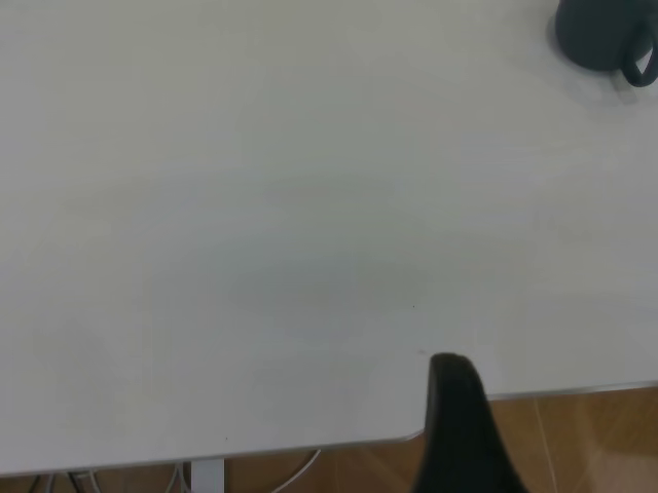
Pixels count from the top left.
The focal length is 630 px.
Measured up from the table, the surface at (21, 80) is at 0.0 centimeters.
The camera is 42.9 centimeters above the table.
